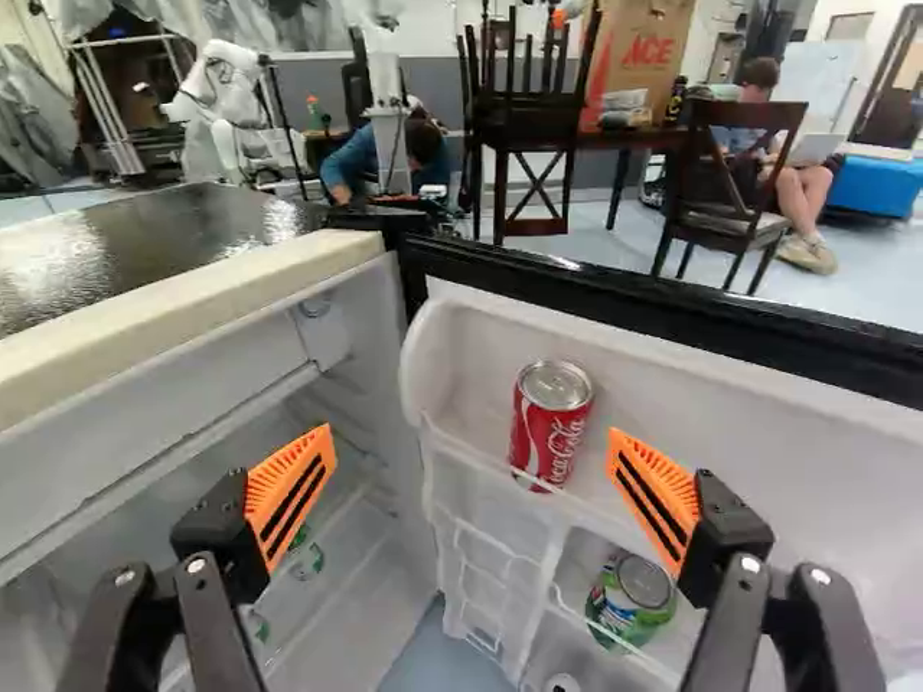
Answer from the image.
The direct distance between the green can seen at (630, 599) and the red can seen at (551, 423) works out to 0.20 metres.
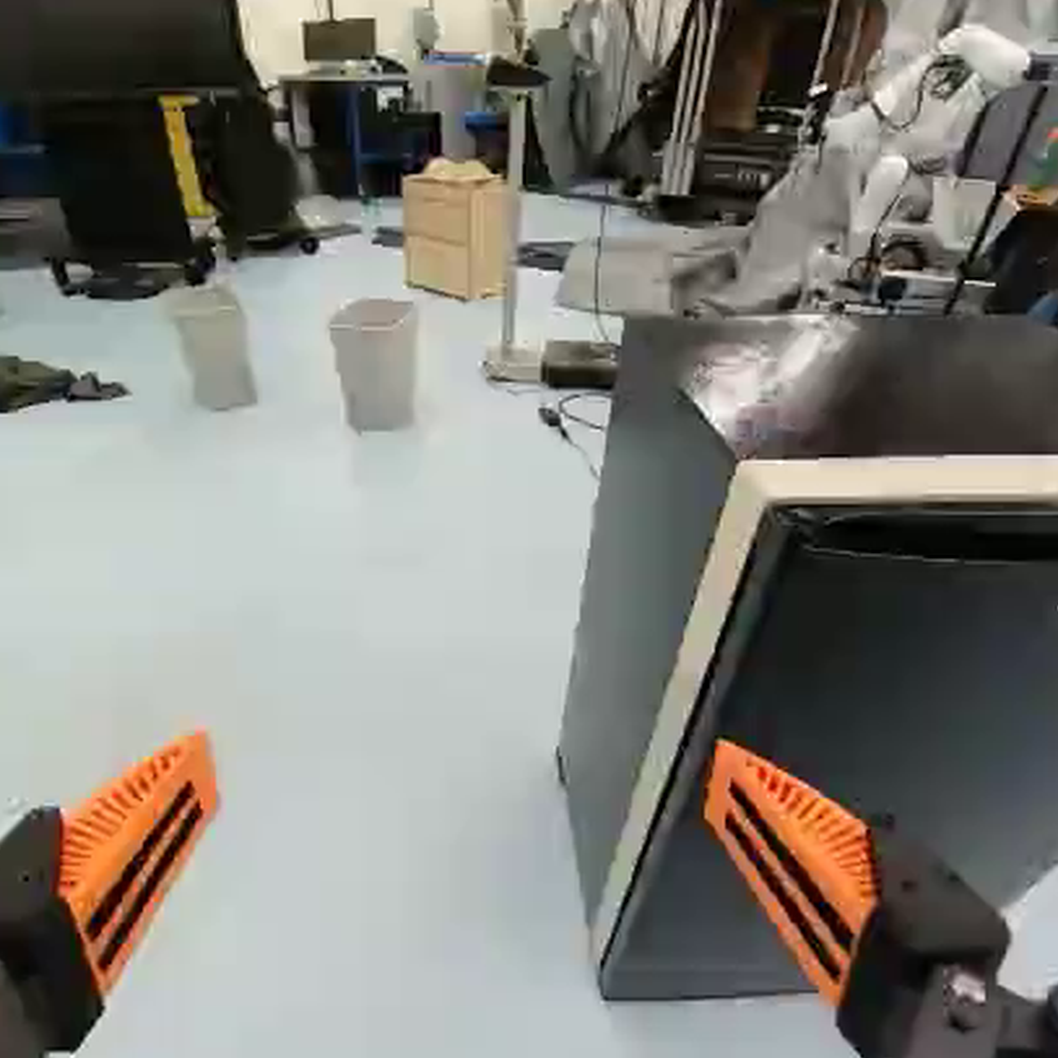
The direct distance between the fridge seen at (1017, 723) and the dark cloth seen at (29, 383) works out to 2.99 metres.
